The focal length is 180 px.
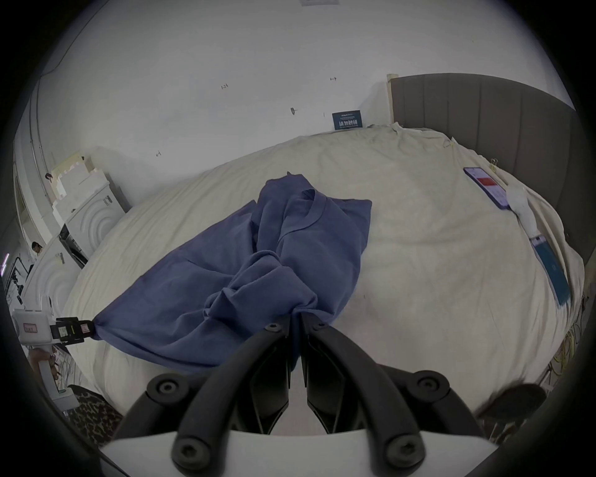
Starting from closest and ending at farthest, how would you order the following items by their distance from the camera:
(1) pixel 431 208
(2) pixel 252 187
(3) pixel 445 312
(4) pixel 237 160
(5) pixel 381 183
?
1. (3) pixel 445 312
2. (1) pixel 431 208
3. (5) pixel 381 183
4. (2) pixel 252 187
5. (4) pixel 237 160

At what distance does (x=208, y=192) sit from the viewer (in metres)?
0.546

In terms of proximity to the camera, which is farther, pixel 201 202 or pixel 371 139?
pixel 371 139

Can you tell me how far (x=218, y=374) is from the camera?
0.156 ft

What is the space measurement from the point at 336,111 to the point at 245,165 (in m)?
0.649

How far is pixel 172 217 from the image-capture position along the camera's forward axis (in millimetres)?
481

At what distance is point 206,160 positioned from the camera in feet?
3.272

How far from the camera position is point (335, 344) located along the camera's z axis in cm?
6.8

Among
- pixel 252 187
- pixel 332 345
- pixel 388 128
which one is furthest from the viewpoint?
pixel 388 128

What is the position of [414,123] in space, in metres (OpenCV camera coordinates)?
(0.542, -0.539, 0.588)

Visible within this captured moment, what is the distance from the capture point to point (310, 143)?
727 millimetres

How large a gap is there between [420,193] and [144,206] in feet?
4.352

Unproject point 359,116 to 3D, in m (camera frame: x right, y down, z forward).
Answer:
(0.370, -0.737, 0.858)

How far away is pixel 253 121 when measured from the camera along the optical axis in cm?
87.0

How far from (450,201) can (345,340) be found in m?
0.333

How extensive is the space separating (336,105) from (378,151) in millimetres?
610

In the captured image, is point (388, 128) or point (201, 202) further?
point (388, 128)

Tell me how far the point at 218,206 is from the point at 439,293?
48.3 cm

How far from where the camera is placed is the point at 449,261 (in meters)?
0.174

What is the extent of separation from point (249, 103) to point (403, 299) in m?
1.123

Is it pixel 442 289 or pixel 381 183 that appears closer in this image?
pixel 442 289

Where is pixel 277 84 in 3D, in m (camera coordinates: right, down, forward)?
(-0.115, -0.863, 0.731)

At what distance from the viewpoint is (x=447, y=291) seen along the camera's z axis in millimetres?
151
